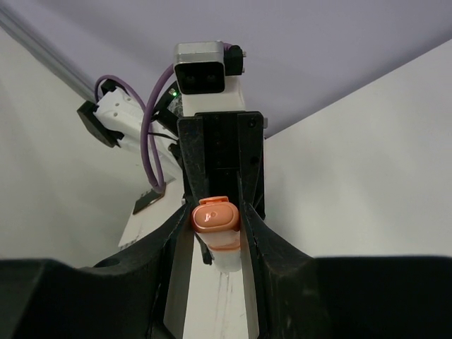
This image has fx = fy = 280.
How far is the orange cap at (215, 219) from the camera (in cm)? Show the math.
True size ≈ 1.7 cm
Opposite edges: (214, 197), (216, 232)
Size in the image = √((216 - 214)² + (232 - 197)²) = 35 px
Distance from the camera = focal length · true size / size in the image = 280 · 1.7 / 35 = 13.6 cm
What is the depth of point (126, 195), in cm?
103.0
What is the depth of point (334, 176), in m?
0.543
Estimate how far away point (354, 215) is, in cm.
46.4
